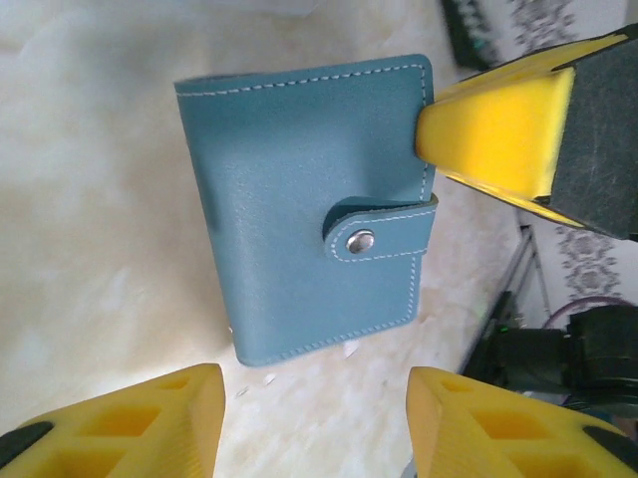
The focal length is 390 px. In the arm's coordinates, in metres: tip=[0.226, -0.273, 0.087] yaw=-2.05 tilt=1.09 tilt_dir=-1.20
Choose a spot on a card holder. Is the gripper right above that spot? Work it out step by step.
Card holder: pixel (315, 184)
Where the gripper would land: (156, 372)
Error right in the picture ≈ 0.005 m
Error up in the picture ≈ 0.056 m
Picture right, in the arm's axes = (cos(yaw), sin(yaw)) = (cos(-2.05), sin(-2.05)) = (-0.461, -0.887)
Picture up, in the arm's axes = (-sin(yaw), cos(yaw)) = (0.887, -0.461)
Move = error right × picture right + error up × picture up = 0.005 × (-0.461, -0.887) + 0.056 × (0.887, -0.461) = (0.047, -0.030) m
New position = tip + move = (0.226, -0.273) + (0.047, -0.030) = (0.273, -0.303) m
Distance to move = √(0.047² + (-0.030)²) = 0.056 m
Lined up (within 0.02 m)? 0.056 ≥ 0.02, so no
